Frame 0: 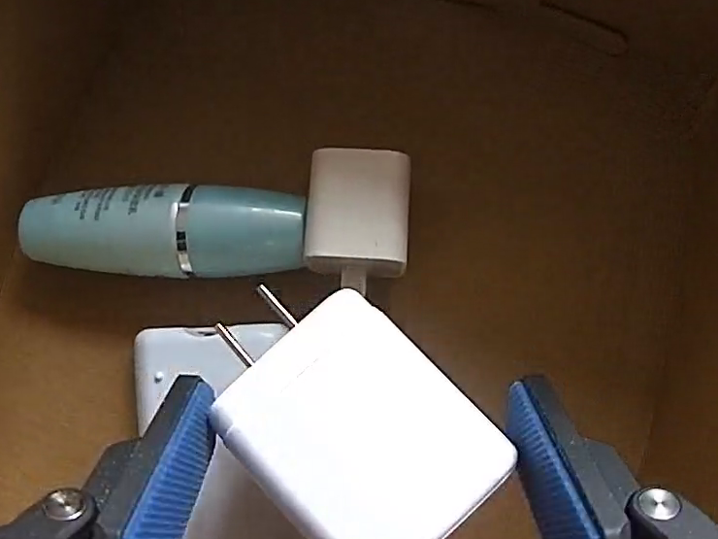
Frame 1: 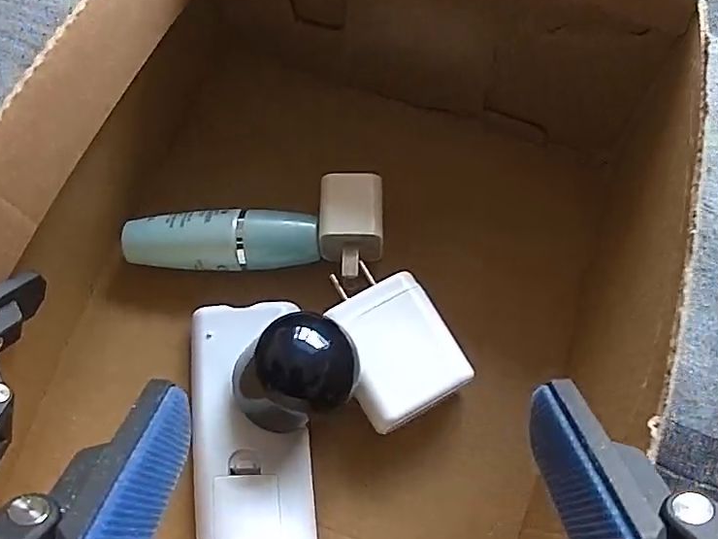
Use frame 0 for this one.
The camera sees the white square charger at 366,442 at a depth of eleven centimetres.
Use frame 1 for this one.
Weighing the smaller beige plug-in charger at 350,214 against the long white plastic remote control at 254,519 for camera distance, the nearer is the long white plastic remote control.
